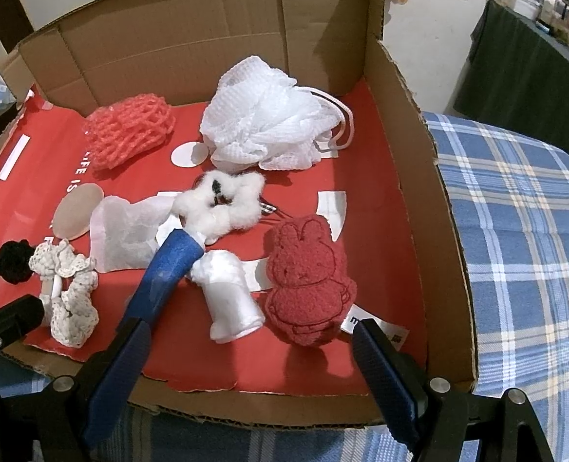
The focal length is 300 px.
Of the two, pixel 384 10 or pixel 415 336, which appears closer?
pixel 415 336

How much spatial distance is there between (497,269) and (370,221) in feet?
0.337

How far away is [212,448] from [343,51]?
30.4 centimetres

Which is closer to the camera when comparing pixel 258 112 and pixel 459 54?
pixel 258 112

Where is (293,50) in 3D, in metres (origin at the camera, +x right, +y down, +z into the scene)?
(0.012, -0.157, 0.229)

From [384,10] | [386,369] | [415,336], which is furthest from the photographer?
[384,10]

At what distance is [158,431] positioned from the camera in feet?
0.421

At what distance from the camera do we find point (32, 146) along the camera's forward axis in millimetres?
228

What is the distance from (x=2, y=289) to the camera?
0.170 metres

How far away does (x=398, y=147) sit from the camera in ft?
0.561

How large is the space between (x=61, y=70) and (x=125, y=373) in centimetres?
32.0

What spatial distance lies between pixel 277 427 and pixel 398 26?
3.948ft

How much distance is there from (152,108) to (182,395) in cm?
20.9

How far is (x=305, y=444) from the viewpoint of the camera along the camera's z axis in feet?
0.413

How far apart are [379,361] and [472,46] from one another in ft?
4.275

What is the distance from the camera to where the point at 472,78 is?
2.995 ft

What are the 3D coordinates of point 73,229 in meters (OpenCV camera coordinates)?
(-0.166, -0.003, 0.195)

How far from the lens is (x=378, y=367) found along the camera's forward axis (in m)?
0.088

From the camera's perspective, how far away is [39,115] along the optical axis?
23.7cm

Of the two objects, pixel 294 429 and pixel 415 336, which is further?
pixel 415 336

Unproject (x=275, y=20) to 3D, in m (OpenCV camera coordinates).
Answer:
(-0.002, -0.175, 0.207)

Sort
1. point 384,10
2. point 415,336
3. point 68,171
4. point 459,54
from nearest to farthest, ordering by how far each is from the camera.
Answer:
point 415,336
point 384,10
point 68,171
point 459,54

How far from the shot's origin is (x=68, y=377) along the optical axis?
0.061 metres
